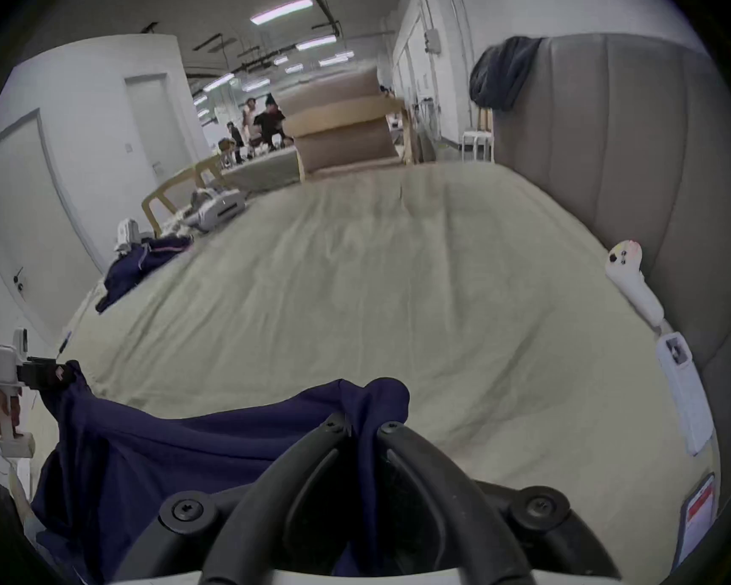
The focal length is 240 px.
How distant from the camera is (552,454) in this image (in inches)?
4.88

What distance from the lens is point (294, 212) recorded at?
55.7 centimetres

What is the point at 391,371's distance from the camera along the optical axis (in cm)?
21.3

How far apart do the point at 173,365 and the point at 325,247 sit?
0.302 metres

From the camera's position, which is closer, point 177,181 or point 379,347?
point 379,347

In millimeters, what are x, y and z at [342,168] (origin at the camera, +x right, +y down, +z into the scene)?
(-95, -535, 955)

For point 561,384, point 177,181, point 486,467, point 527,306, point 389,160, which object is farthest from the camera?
point 177,181

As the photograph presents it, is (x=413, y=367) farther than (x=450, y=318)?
No

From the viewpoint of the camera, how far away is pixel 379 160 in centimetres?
94.4

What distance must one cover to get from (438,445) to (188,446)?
21.1 cm

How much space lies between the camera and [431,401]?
0.608ft

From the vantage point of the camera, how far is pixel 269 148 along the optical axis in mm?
2290

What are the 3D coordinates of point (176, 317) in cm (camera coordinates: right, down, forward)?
(-33.1, 3.9, 33.9)

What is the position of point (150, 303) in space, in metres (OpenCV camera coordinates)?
(-0.484, 0.017, 0.401)

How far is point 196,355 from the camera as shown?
0.874 feet

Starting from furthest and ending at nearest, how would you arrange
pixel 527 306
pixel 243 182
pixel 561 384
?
pixel 243 182 > pixel 527 306 > pixel 561 384

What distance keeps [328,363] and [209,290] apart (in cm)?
29.0

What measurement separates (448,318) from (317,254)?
234mm

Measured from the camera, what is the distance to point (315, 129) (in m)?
0.762

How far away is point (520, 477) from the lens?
121 millimetres

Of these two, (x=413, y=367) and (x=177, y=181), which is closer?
(x=413, y=367)

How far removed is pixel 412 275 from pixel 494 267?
112 mm

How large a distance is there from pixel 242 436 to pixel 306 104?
3.265 feet
